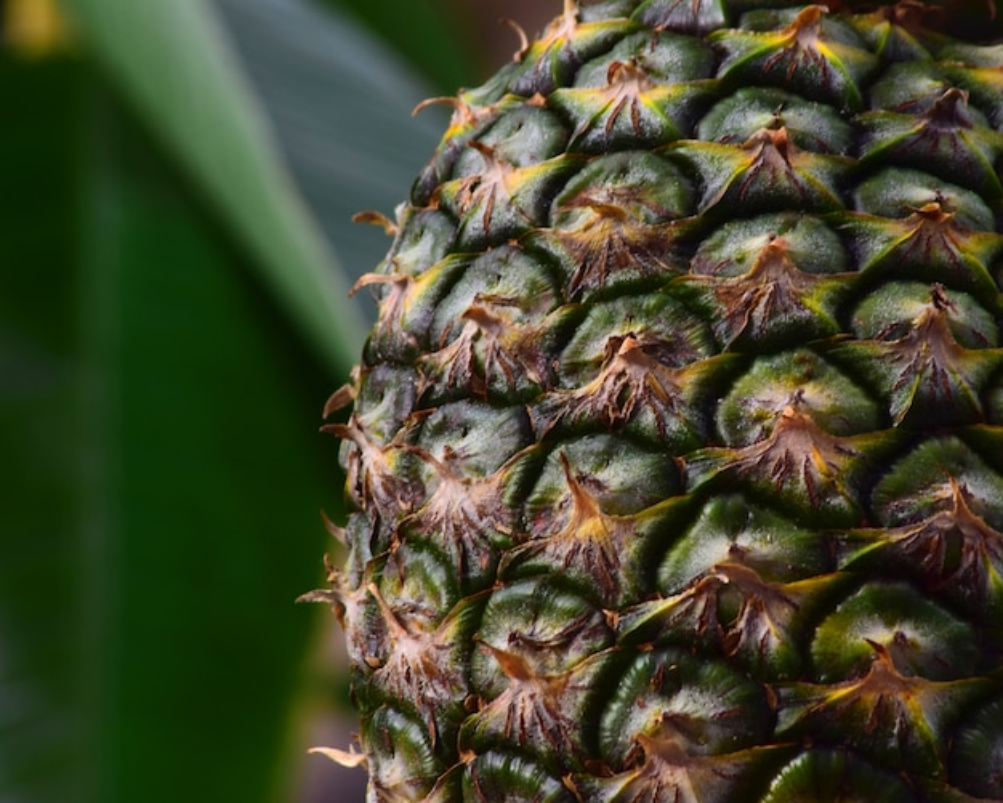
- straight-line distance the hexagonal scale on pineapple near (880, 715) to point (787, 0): 10.8 cm.
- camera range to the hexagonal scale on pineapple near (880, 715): 25.6 cm.
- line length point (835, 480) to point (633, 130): 6.0 cm.
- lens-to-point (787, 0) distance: 30.0 cm.
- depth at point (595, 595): 26.9 cm.
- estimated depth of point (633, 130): 28.9 cm.
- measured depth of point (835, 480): 26.3 cm.
